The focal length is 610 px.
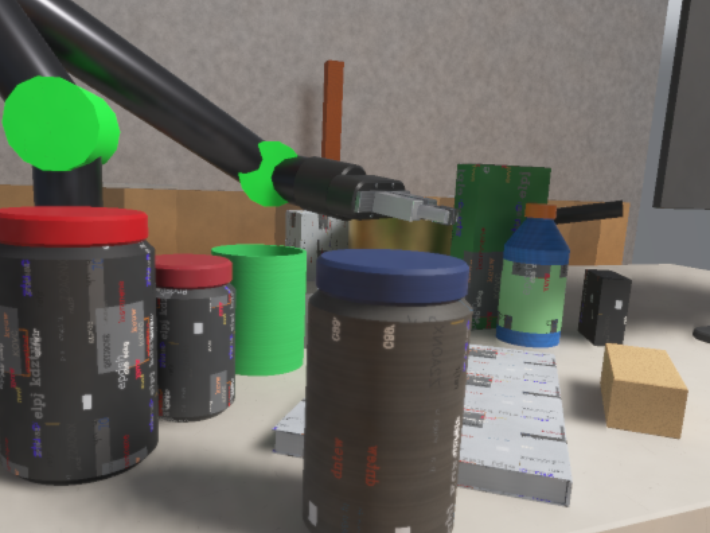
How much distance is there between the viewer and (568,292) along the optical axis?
94.2cm

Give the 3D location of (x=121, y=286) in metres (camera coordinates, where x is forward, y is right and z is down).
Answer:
(0.303, -0.117, 0.010)

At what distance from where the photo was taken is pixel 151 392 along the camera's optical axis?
0.33m

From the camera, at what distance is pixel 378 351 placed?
23.8 centimetres

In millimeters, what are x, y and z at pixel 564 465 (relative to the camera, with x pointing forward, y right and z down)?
(327, 113, 107)

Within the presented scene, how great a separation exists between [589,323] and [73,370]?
1.741 feet

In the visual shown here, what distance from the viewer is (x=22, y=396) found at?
29.4 centimetres

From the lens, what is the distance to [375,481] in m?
0.25

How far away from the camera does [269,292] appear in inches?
18.99

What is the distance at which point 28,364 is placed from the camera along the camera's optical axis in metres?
0.29

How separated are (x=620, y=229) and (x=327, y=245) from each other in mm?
861

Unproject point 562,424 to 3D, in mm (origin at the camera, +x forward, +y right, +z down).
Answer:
(383, 131, 100)

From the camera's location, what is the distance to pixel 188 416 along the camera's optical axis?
0.39 meters

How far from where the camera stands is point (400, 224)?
2.600 ft
